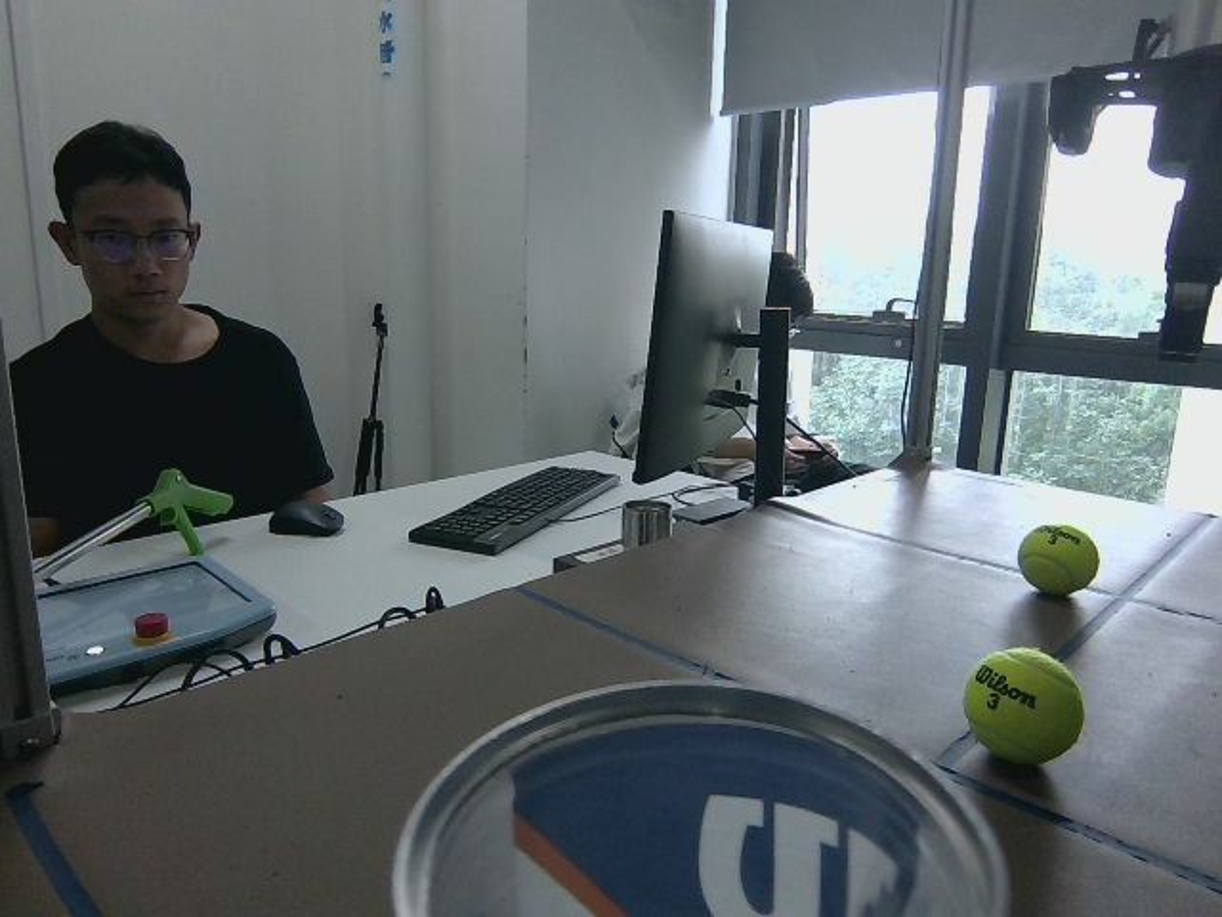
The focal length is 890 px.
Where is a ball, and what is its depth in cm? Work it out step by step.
Position in the image: (1024, 707)
Edge pixels: (973, 731), (1073, 680)
Size in pixels = √((1073 - 973)² + (731 - 680)²) = 112 px
True size ≈ 6.5 cm
Depth = focal length × true size / size in pixels = 890 × 6.5 / 112 = 51.7 cm
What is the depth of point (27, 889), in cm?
41.3
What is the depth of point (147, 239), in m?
1.238
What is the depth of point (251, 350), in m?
1.452
